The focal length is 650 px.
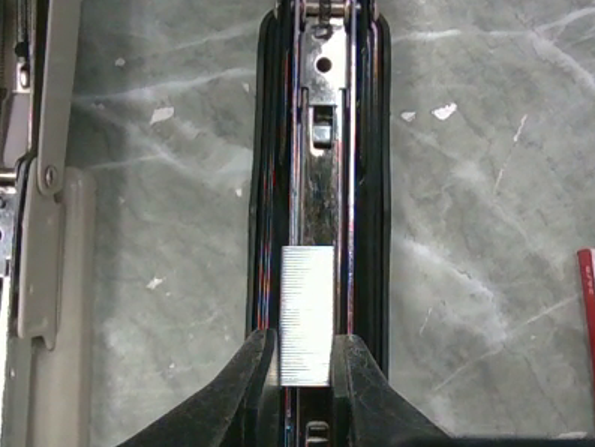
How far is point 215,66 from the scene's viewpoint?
0.641 feet

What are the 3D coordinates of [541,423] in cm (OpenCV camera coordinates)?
(7.1, 5.8, 18.0)

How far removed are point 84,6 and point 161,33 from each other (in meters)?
0.02

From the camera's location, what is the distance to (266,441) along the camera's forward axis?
108 millimetres

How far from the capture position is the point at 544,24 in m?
0.19

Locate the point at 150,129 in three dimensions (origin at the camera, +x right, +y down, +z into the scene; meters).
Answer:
(-0.043, -0.027, 0.195)

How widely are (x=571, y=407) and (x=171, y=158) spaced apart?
0.448ft

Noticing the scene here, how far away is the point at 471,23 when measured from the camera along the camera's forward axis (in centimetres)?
19.2

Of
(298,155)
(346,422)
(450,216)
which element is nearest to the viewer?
(346,422)

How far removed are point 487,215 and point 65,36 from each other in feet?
0.42

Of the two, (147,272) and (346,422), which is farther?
(147,272)

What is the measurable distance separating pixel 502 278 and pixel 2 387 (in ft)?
0.45

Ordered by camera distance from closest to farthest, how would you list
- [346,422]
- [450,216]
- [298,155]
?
[346,422], [298,155], [450,216]

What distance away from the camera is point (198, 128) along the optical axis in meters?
0.19

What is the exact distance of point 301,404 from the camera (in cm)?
15.6

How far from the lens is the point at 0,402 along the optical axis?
0.532 feet

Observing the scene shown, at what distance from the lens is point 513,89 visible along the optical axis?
0.19m

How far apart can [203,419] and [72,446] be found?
0.353 ft

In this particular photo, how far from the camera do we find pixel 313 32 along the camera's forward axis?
167 millimetres

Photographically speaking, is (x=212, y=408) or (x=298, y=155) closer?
(x=212, y=408)

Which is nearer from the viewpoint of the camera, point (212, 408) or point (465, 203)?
point (212, 408)

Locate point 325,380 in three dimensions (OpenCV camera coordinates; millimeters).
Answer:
(7, 36, 147)
